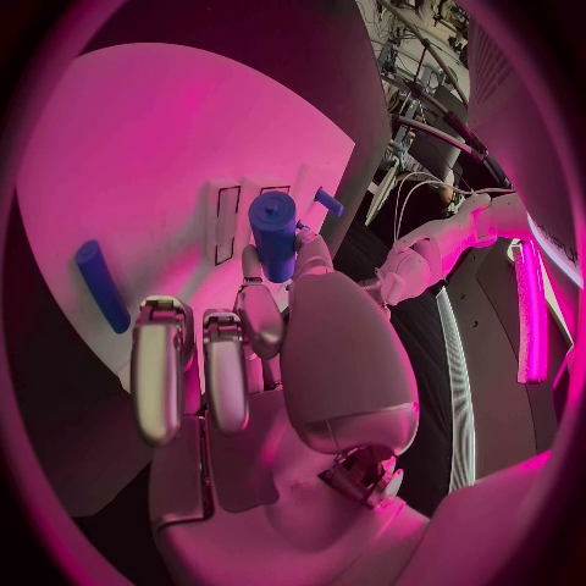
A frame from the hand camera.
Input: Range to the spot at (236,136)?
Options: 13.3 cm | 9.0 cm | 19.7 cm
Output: 9.0 cm
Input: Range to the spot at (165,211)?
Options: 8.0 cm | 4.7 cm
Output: 8.0 cm
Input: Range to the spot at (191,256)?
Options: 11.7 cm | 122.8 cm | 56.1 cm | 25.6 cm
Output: 11.7 cm
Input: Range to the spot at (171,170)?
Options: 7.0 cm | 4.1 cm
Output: 7.0 cm
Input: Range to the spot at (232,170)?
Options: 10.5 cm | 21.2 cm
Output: 10.5 cm
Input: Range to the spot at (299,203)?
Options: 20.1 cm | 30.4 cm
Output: 20.1 cm
